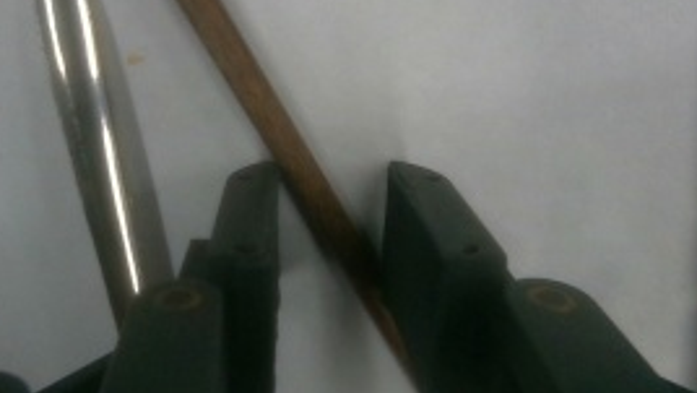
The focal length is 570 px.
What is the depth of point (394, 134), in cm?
10.5
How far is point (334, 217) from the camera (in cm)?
10.8
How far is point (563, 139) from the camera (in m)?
0.107
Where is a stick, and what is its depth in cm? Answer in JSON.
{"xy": [334, 230], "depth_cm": 10.8}
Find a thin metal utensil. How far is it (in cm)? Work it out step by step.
Position in the image: (87, 71)
Opposite edges: (69, 150), (137, 132)
Size in the image = sqrt((137 - 69)^2 + (150 - 132)^2) = 70 px
True size: about 1.3 cm
Distance = focal length * true size / size in the image = 570 * 1.3 / 70 = 10.6 cm
